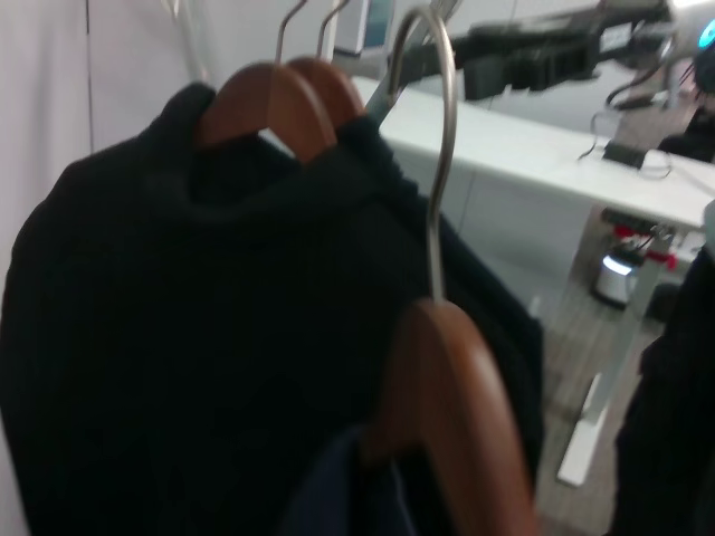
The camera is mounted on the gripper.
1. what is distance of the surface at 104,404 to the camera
The depth is 56 centimetres.
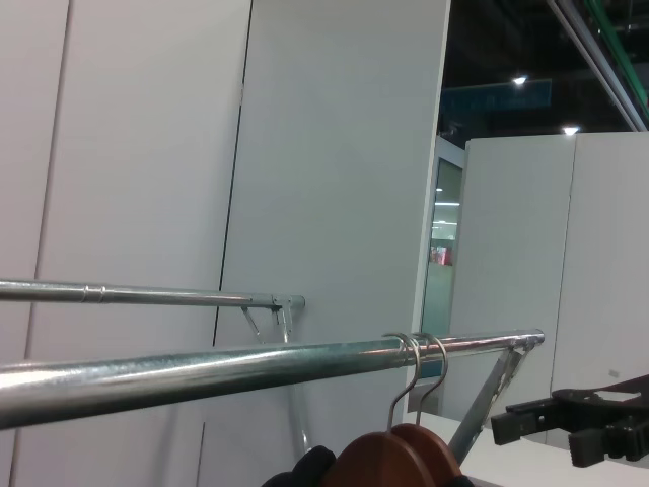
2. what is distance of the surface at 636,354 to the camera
The depth is 184 centimetres.
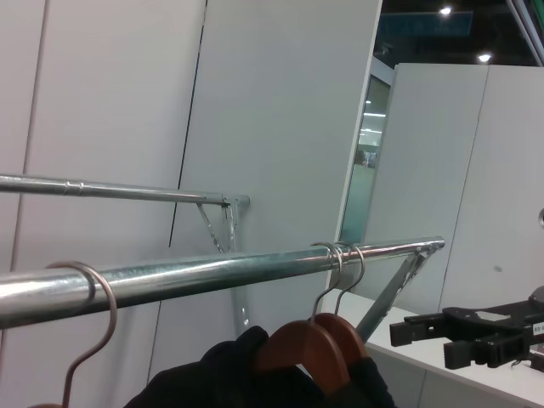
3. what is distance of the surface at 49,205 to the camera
The depth is 92 centimetres.
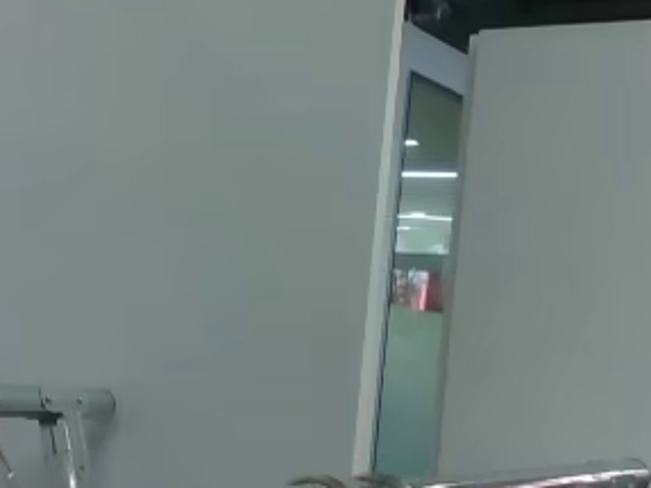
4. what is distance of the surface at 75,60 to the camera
The depth is 105 centimetres.
